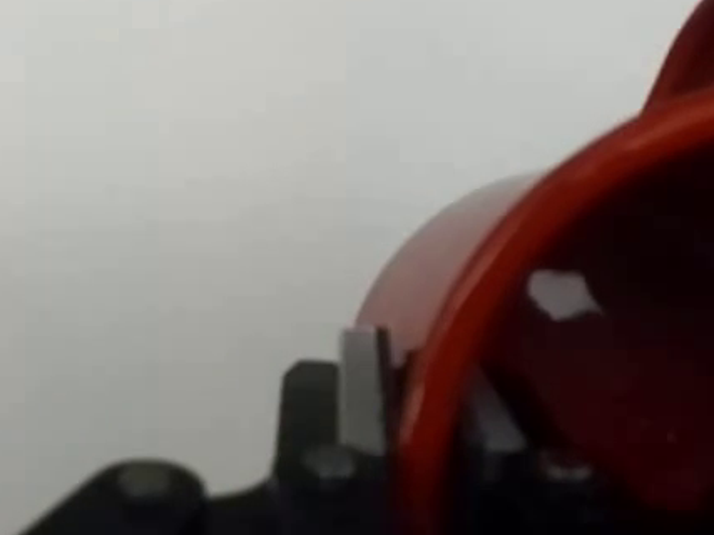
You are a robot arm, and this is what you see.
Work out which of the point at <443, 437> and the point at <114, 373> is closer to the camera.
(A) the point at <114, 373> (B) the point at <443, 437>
B
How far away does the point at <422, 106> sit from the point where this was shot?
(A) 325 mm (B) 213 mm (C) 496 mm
A
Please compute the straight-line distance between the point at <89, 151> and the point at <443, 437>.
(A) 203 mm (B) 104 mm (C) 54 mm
A
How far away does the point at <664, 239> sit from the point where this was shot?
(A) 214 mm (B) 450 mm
A
